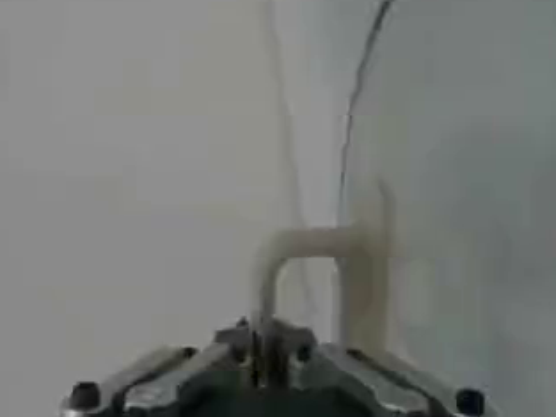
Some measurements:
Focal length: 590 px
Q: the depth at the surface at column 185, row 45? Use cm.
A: Roughly 55.2 centimeters.
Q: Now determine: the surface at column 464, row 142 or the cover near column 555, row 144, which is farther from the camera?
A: The surface at column 464, row 142.
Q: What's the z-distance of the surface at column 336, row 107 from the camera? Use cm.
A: Roughly 44.9 centimeters.
